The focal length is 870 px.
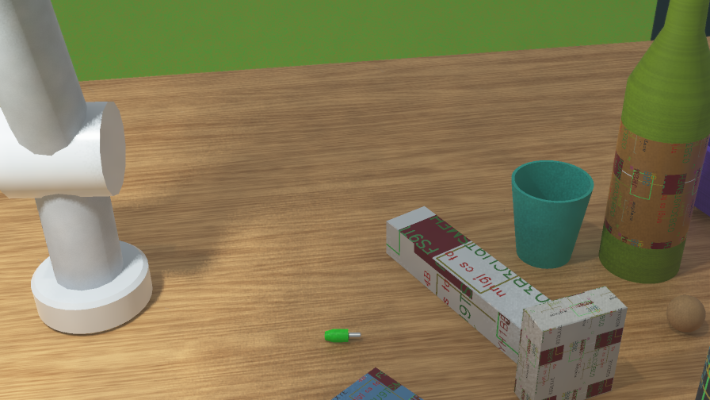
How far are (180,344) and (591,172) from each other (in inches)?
19.79

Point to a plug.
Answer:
(341, 335)

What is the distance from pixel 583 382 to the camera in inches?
26.88

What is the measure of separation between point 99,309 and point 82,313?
1.4 cm

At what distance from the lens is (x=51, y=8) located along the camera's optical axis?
0.62 metres

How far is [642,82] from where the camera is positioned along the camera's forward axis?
0.73 m

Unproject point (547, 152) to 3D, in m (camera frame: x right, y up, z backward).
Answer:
(0.227, 0.056, -1.026)

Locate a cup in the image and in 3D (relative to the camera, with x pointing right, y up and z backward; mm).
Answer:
[547,219], at (177, -18, -798)

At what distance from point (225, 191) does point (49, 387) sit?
317 millimetres

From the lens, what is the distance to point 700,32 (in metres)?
0.71

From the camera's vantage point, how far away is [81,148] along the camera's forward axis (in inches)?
27.03

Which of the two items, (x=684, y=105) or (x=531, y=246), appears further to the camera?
(x=531, y=246)

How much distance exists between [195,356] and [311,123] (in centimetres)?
43.0

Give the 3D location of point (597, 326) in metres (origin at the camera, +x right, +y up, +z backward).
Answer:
(0.181, -0.095, -0.653)

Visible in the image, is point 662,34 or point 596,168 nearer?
point 662,34

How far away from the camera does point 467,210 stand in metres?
0.93

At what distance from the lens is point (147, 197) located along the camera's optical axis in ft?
3.15

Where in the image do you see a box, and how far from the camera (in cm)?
[570, 347], 65.4 cm

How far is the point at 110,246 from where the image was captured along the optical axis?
2.512ft
